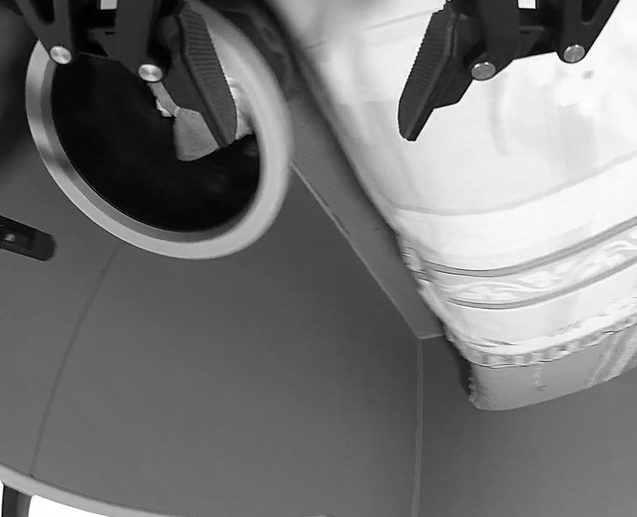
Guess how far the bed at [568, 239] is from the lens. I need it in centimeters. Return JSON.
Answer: {"answer_cm": 27.3}
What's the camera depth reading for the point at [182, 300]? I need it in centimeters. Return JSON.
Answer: {"answer_cm": 46.4}
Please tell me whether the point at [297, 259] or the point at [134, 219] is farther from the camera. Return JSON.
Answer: {"answer": "point at [297, 259]"}
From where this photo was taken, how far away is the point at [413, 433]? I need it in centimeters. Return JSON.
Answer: {"answer_cm": 129.1}
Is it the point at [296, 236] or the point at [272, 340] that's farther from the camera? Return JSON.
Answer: {"answer": "point at [296, 236]"}
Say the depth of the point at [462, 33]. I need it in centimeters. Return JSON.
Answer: {"answer_cm": 5.7}
